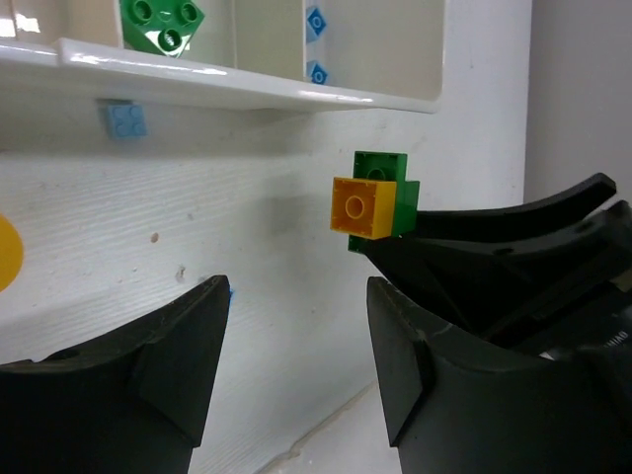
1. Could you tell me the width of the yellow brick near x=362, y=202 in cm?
3.5
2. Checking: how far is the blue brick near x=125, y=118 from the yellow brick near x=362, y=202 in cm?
12.9
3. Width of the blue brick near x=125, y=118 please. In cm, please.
1.6
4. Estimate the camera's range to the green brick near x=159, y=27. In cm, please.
18.0
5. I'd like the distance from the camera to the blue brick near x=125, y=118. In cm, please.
19.1
